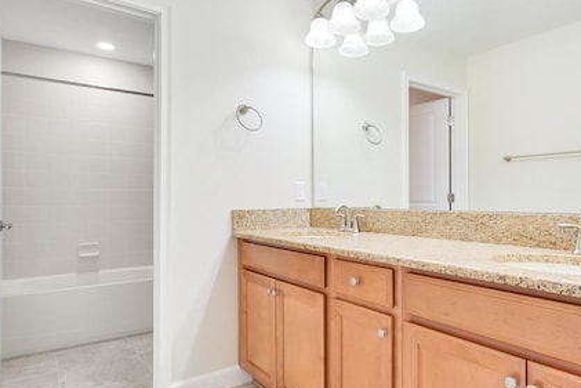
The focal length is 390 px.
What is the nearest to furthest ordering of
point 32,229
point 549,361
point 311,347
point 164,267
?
point 549,361 < point 311,347 < point 164,267 < point 32,229

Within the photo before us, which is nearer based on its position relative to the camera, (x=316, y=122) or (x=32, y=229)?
(x=316, y=122)

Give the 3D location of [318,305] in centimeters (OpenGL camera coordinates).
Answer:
(11, -44, -153)

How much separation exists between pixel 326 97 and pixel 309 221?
2.52ft

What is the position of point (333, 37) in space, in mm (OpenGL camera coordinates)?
(246, 873, -2169)

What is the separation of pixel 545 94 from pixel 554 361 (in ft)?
3.31

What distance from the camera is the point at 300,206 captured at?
2.39 meters

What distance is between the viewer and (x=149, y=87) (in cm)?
375

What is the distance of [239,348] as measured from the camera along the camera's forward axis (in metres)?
2.18

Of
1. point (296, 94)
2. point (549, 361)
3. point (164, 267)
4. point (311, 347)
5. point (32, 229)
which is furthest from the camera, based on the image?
point (32, 229)

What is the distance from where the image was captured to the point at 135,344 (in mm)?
2839

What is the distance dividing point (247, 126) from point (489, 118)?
124 centimetres

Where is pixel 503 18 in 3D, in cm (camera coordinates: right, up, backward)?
(87, 71, -152)

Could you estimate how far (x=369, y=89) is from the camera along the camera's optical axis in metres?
2.17

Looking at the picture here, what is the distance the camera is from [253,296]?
2011 millimetres

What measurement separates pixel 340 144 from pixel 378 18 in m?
0.71

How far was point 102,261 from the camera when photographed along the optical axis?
3606mm

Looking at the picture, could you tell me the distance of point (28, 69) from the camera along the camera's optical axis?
10.9 feet

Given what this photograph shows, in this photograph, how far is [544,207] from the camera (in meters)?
1.35

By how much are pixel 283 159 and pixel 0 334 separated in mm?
1951

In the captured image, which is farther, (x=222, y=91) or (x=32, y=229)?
(x=32, y=229)

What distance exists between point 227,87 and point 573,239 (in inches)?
68.4

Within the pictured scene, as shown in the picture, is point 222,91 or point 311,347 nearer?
point 311,347
